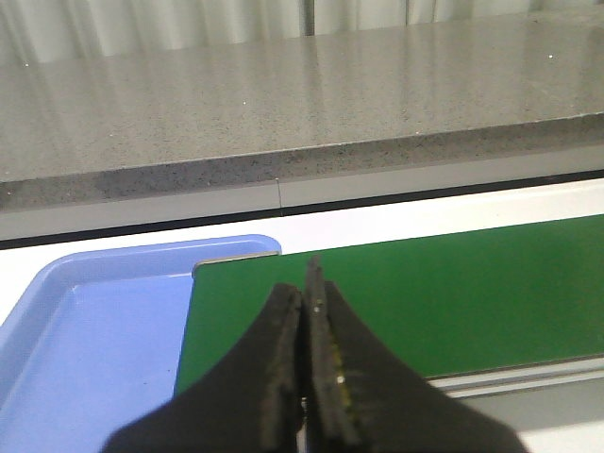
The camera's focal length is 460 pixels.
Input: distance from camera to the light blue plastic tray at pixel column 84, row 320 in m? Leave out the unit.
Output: 0.471
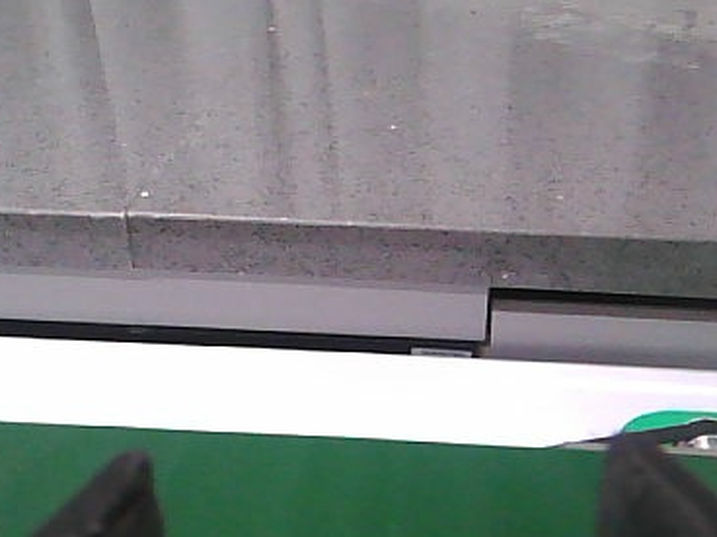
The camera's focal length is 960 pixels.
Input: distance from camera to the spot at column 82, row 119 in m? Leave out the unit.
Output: 0.735
